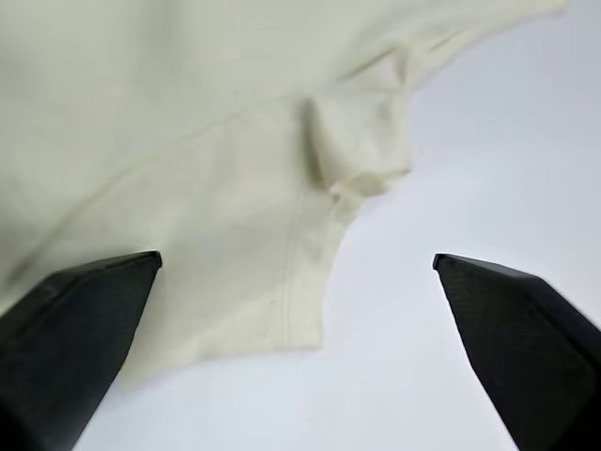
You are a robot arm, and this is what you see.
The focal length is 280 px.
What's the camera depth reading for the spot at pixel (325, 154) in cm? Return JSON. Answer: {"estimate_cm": 12.5}
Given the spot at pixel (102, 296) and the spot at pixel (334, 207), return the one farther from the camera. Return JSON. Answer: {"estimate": "spot at pixel (334, 207)"}
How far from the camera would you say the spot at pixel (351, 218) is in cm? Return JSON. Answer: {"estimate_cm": 15.2}
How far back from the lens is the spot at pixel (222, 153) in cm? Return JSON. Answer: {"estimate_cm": 11.8}
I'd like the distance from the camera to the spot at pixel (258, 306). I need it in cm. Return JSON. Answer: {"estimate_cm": 12.9}
